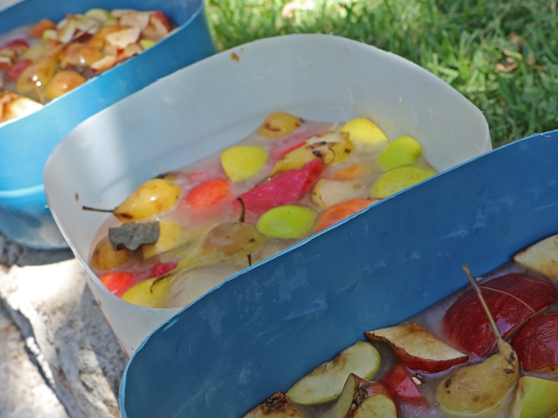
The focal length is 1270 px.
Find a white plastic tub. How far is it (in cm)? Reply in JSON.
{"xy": [237, 112], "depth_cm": 102.4}
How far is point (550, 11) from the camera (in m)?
1.211
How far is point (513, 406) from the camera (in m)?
0.668
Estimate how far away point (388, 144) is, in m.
0.936
